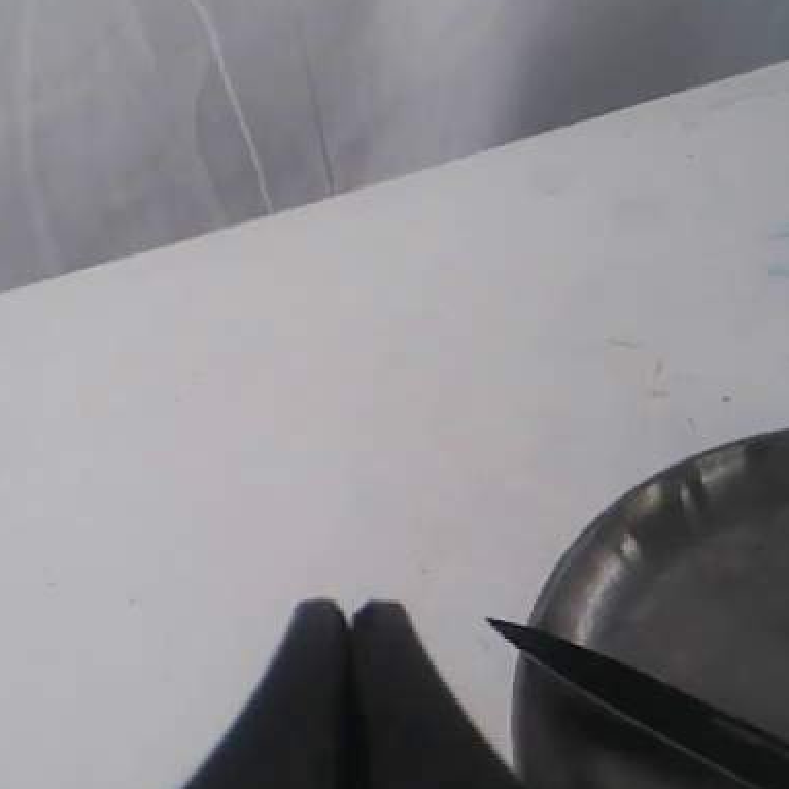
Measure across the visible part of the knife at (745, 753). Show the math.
Actual size ≈ 1.8 cm
Edges: (734, 777), (757, 728)
Size in the image = √((757 − 734)² + (777 − 728)²) = 54 px
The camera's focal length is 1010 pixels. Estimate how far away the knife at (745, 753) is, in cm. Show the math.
Depth = focal length × actual size ÷ size in the image = 1010 × 1.8 ÷ 54 = 33.7 cm
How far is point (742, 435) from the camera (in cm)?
44.2
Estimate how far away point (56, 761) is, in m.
0.38
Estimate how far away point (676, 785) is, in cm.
32.6
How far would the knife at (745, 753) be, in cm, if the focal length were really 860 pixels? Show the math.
Depth = focal length × actual size ÷ size in the image = 860 × 1.8 ÷ 54 = 28.7 cm
